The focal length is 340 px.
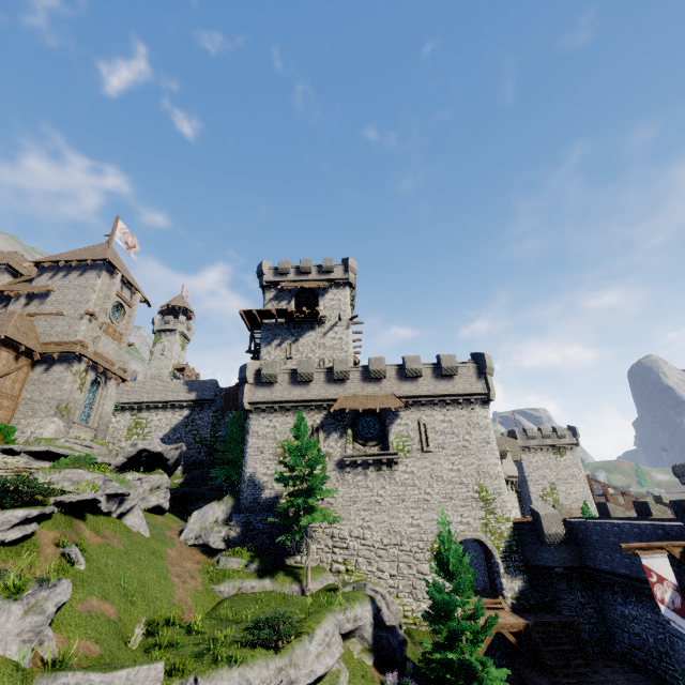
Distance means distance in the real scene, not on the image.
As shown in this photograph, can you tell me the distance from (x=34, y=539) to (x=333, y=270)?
33016 millimetres

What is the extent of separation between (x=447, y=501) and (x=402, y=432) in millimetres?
5687

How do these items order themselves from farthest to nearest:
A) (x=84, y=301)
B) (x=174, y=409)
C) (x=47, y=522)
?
(x=174, y=409) → (x=84, y=301) → (x=47, y=522)

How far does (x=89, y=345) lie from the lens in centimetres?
2844

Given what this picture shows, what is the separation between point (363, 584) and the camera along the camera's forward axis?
62.9 feet

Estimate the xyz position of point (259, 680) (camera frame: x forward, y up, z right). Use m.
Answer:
(12.10, -11.93, -2.93)

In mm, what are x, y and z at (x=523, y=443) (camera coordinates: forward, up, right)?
(57188, -16888, 30292)

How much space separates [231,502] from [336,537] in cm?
820

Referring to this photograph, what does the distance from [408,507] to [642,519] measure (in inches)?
583

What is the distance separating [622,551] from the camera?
1459 centimetres

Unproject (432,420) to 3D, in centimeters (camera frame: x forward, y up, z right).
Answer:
(2747, -622, 725)

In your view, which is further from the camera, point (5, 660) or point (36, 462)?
point (36, 462)

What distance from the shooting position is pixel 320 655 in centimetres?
1396

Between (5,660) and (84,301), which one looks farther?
(84,301)

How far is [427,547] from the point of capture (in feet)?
77.4

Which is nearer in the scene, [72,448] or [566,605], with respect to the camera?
[566,605]

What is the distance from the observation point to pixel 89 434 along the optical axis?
27938 millimetres

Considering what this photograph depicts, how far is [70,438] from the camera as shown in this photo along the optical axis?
79.9ft

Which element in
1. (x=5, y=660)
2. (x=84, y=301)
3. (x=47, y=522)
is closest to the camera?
(x=5, y=660)

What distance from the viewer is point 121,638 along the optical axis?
12398 mm

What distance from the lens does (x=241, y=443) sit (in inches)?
1286

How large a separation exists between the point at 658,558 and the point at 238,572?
20609 millimetres

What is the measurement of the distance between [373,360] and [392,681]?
63.1ft
